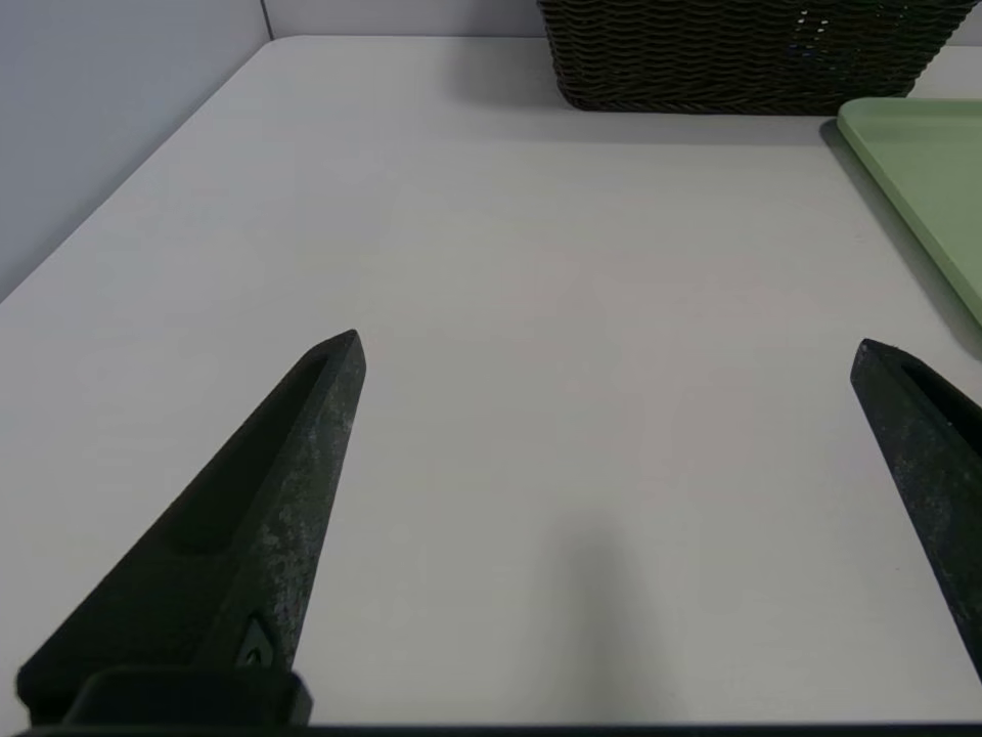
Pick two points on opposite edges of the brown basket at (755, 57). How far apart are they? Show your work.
True size ≈ 23.8 cm
Opposite edges: (552, 57), (932, 57)
Size in pixels = 932 − 552 = 380 px
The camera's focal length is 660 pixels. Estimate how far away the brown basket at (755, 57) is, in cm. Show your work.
Distance from the camera = focal length × true size / size in pixels = 660 × 23.8 / 380 = 41.3 cm
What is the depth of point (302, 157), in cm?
39.8
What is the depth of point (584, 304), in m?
0.290
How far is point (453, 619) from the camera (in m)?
0.185
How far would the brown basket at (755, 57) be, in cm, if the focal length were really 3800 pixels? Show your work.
Distance from the camera = focal length × true size / size in pixels = 3800 × 23.8 / 380 = 238.0 cm
